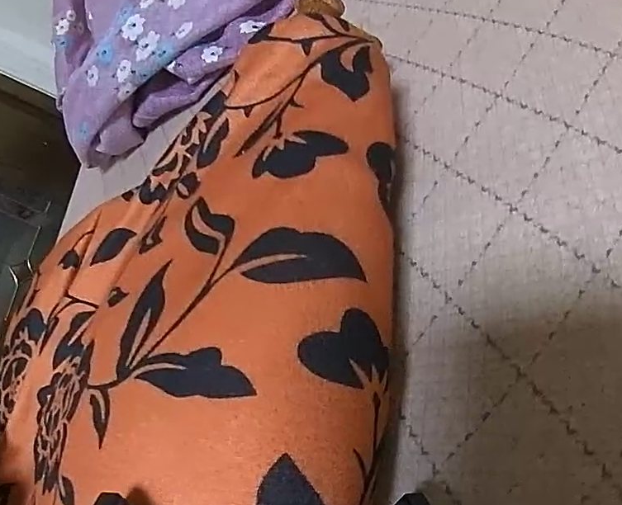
real distance the spot at (574, 291) to the spot at (80, 43) ... 811 mm
the spot at (67, 192) ↔ the spot at (438, 410) distance ... 1103 mm
deeper of the spot at (438, 410) and the spot at (80, 43) ... the spot at (80, 43)
